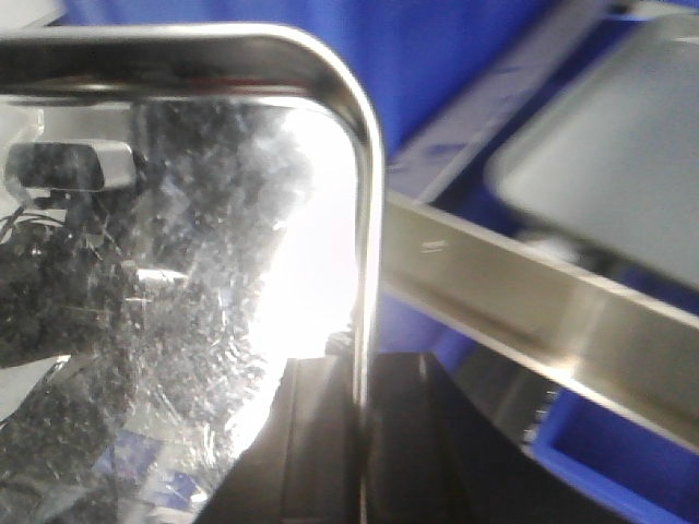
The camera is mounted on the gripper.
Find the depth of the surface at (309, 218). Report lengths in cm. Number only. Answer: 14.1
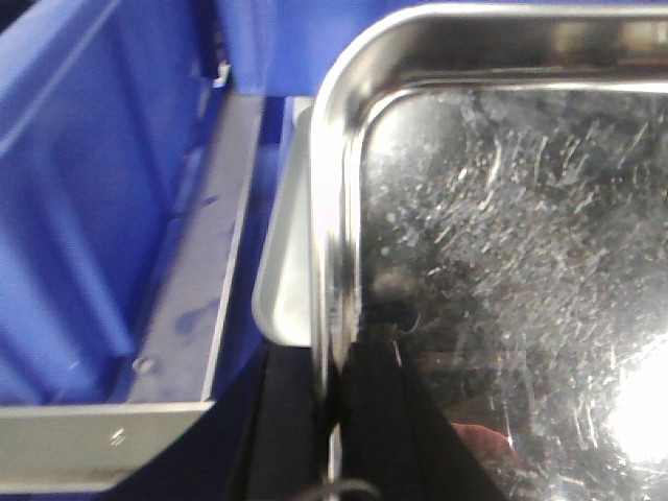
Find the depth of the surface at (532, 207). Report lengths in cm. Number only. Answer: 14.6
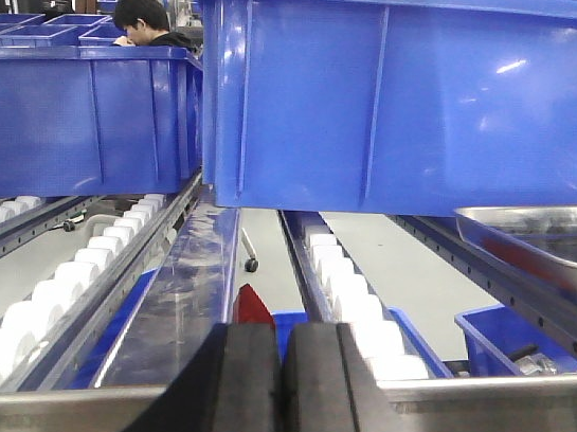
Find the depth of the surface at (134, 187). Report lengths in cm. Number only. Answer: 62.3
